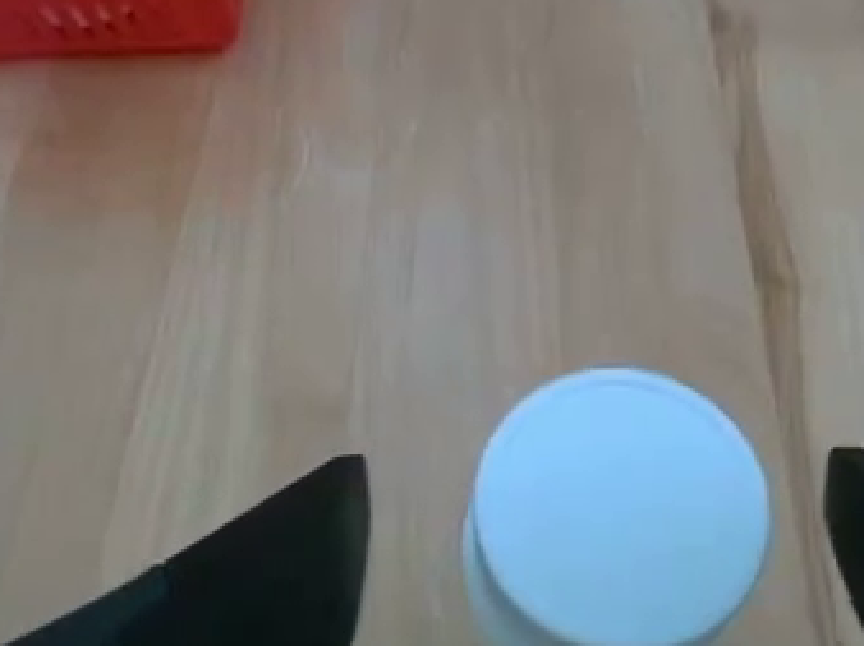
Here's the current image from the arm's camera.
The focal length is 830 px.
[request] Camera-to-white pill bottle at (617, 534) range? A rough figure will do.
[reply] 10 centimetres, roughly.
